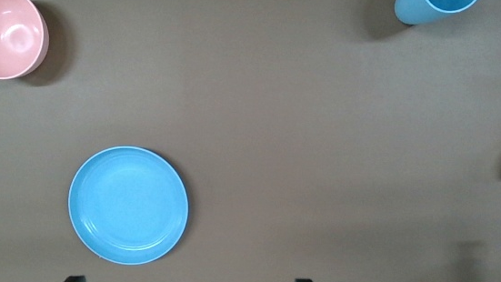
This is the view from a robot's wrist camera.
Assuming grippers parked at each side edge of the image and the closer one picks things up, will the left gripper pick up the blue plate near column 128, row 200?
yes
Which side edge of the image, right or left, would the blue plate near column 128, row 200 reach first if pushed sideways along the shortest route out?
left
